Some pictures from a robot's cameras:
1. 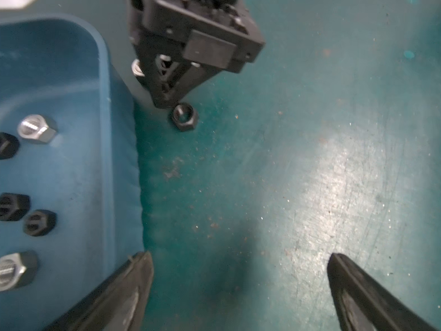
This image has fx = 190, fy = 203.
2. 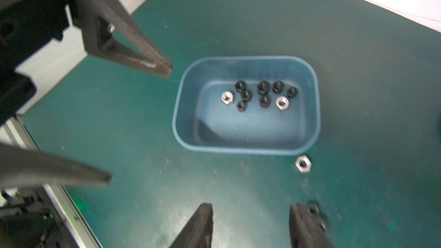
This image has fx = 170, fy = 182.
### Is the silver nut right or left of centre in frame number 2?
right

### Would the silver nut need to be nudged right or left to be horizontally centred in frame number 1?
right

